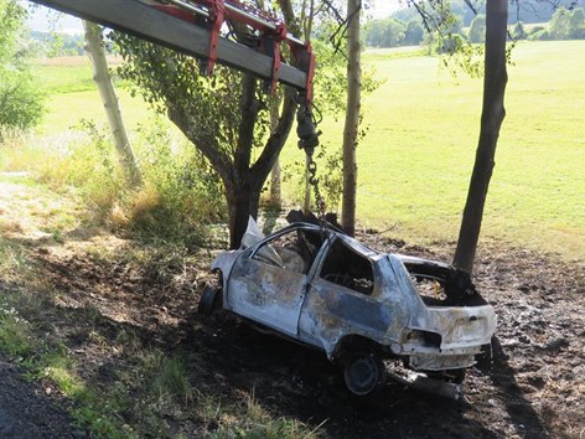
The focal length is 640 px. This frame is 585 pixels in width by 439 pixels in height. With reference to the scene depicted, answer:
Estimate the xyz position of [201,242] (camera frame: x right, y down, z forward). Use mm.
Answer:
(-1743, 439, 12100)

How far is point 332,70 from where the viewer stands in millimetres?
14419

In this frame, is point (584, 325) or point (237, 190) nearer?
point (584, 325)

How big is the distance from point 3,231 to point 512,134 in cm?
2567

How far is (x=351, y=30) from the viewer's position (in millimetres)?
12079

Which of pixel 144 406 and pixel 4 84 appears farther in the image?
pixel 4 84

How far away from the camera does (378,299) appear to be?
20.9 ft

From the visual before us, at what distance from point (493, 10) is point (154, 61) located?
5.15 metres

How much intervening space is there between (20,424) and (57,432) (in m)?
0.25

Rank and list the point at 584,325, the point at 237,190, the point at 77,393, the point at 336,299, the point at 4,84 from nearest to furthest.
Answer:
1. the point at 77,393
2. the point at 336,299
3. the point at 584,325
4. the point at 237,190
5. the point at 4,84

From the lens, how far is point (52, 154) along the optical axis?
55.6 feet

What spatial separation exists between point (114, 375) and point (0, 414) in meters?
1.24

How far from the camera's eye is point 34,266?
28.3ft

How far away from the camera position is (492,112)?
27.0 ft

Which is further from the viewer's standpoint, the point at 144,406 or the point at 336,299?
the point at 336,299

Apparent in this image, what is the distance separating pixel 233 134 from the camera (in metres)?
11.4

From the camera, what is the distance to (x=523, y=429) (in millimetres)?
6350

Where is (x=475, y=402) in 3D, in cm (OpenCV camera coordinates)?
(197, 197, 691)

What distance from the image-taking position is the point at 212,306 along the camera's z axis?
838 cm

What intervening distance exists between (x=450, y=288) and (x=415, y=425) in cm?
160

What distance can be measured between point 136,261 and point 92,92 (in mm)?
52809

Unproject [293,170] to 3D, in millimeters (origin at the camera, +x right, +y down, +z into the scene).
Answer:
(13, -1248, 16193)

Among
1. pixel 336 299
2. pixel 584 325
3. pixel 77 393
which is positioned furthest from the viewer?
pixel 584 325
